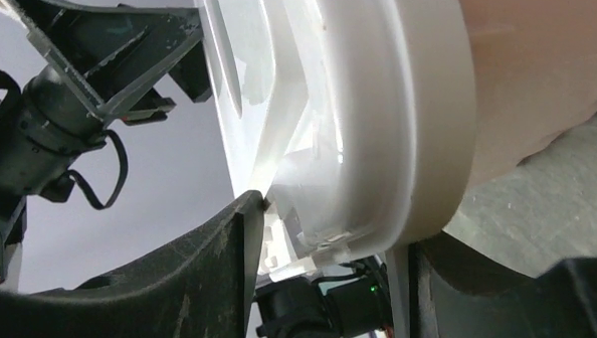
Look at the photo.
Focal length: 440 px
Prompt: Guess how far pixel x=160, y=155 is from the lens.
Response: Somewhere near 680 millimetres.

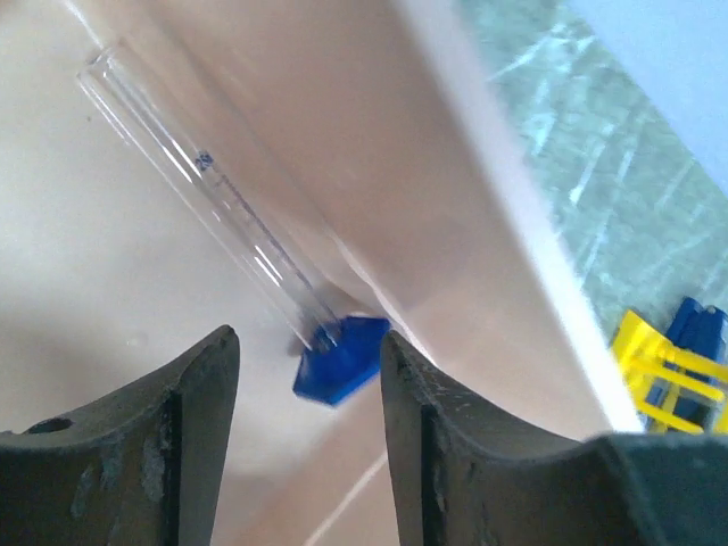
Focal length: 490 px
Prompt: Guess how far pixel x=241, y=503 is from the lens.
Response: Somewhere near 264 millimetres.

